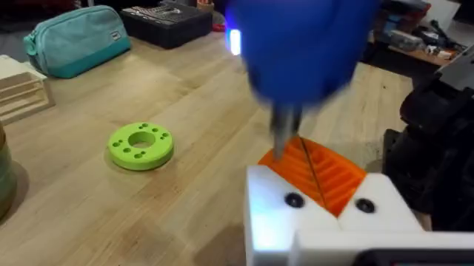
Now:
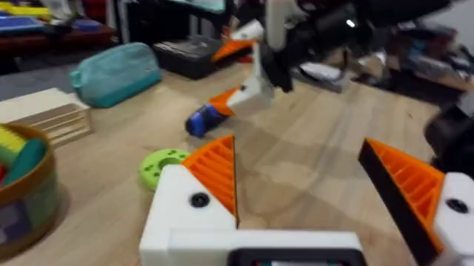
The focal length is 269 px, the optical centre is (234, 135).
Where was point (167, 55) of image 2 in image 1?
[136, 21]
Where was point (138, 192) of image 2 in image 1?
[107, 170]
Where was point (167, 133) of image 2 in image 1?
[137, 106]
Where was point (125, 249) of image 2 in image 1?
[94, 231]
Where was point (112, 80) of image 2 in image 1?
[73, 48]
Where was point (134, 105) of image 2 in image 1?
[100, 76]
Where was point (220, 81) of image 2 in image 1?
[194, 51]
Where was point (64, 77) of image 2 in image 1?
[18, 45]
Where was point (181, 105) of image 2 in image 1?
[152, 76]
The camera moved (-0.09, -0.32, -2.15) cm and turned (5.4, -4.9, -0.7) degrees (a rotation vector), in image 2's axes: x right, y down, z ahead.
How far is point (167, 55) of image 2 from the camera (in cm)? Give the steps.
Match in image 1: (136, 21)
Lens distortion: small
Without the rotation = (136, 21) rotated by (-5.4, 4.9, 0.7) degrees = (165, 51)
Disparity in y = 51 - 55 = -4 px, too small to triangulate
Depth by eye: about 76.1 cm
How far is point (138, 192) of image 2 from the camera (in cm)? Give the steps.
Match in image 1: (107, 170)
Lens distortion: small
Without the rotation = (107, 170) rotated by (-5.4, 4.9, 0.7) degrees = (132, 193)
Disparity in x = 132 - 138 = -6 px, too small to triangulate
Depth by eye: about 39.0 cm
